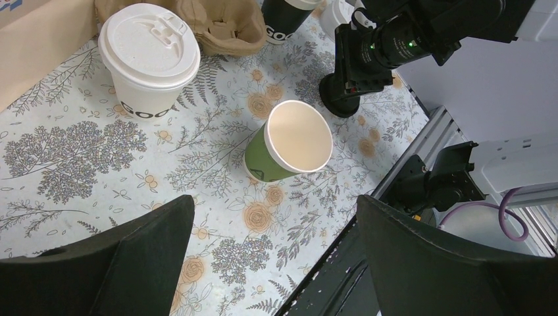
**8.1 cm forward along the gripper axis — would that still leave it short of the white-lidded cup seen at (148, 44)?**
yep

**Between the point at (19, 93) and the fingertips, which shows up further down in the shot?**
the fingertips

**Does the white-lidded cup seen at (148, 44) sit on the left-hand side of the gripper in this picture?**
yep

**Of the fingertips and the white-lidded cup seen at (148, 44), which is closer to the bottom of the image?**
the fingertips

